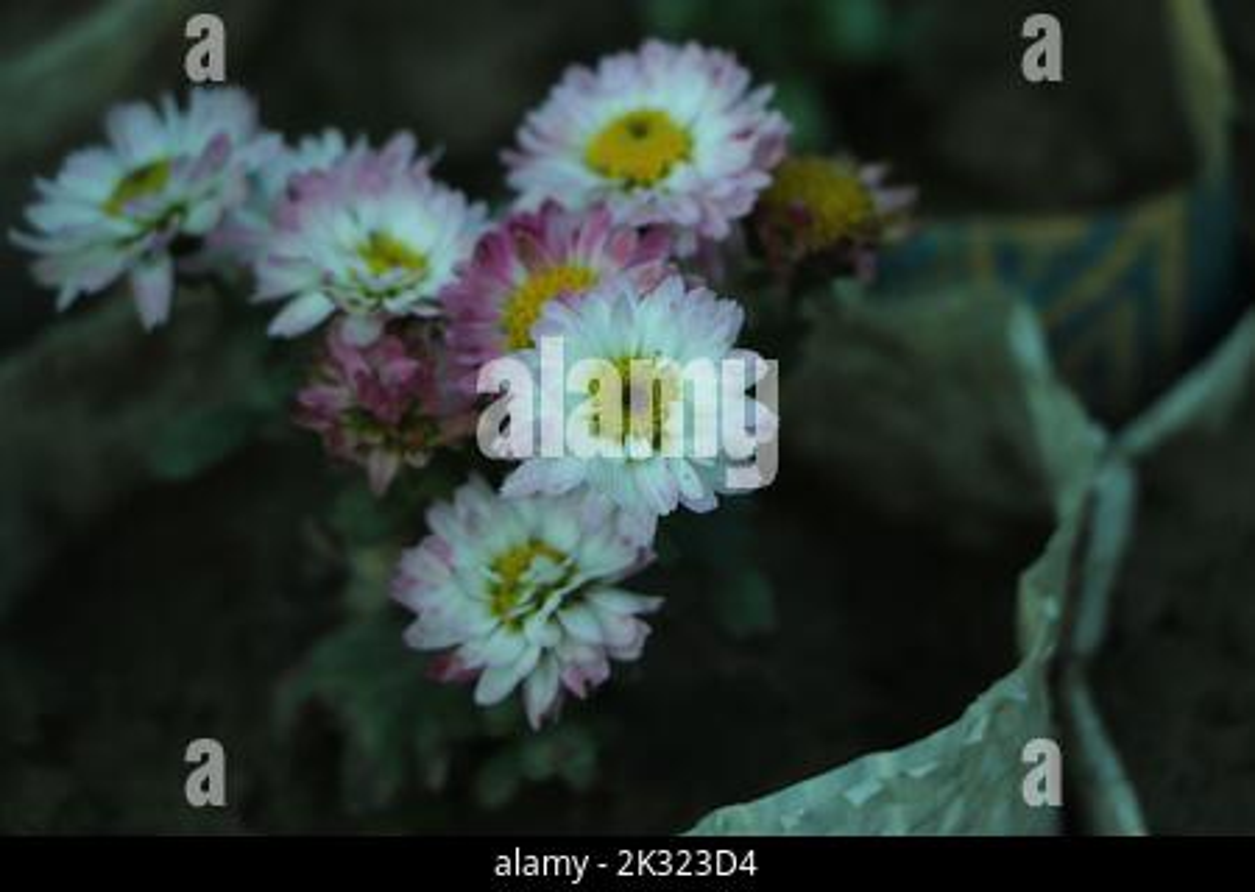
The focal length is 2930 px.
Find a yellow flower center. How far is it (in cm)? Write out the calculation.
Position in the image: (821, 199)
Edge pixels: (776, 177), (874, 224)
Apparent span = √((874 - 776)² + (224 - 177)²) = 109 px
Actual span ≈ 1.9 cm
Depth = focal length × actual span / apparent span = 2930 × 1.9 / 109 = 51.1 cm
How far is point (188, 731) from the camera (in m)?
0.584
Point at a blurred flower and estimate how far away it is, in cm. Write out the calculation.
Position in the image: (653, 140)
Edge pixels: (506, 154), (787, 132)
Apparent span = √((787 - 506)² + (154 - 132)²) = 282 px
Actual span ≈ 4.9 cm
Depth = focal length × actual span / apparent span = 2930 × 4.9 / 282 = 50.9 cm
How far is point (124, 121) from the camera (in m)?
0.526
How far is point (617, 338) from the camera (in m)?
0.458
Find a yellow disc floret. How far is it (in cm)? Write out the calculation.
Position in the image: (640, 149)
Edge pixels: (584, 157), (690, 137)
Apparent span = √((690 - 584)² + (157 - 137)²) = 108 px
Actual span ≈ 1.8 cm
Depth = focal length × actual span / apparent span = 2930 × 1.8 / 108 = 48.8 cm
